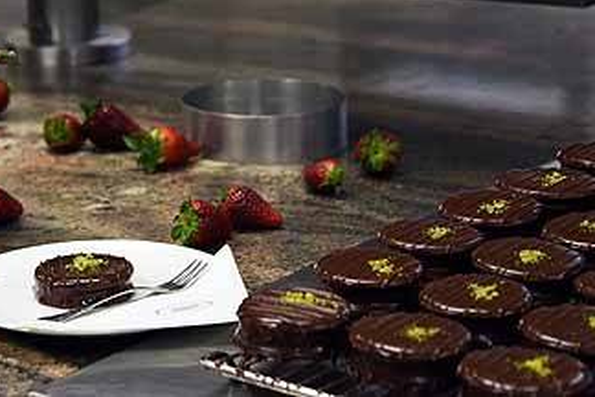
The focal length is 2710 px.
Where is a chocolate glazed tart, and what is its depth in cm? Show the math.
Position in the image: (291, 324)
Endpoints: (237, 326), (348, 320)
Span in pixels = sqrt((348 - 237)**2 + (326 - 320)**2) = 111 px
True span ~ 7.0 cm
Depth = focal length * true span / span in pixels = 2710 * 7.0 / 111 = 170.9 cm
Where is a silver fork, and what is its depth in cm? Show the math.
Position in the image: (136, 293)
Endpoints: (43, 320), (208, 269)
Span in pixels = sqrt((208 - 43)**2 + (320 - 269)**2) = 173 px
True span ~ 12.3 cm
Depth = focal length * true span / span in pixels = 2710 * 12.3 / 173 = 192.7 cm
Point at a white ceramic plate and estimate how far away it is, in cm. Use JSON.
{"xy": [153, 267], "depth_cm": 196.8}
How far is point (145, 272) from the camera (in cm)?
195.7
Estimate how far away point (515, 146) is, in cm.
233.9
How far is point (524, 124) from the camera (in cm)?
241.5
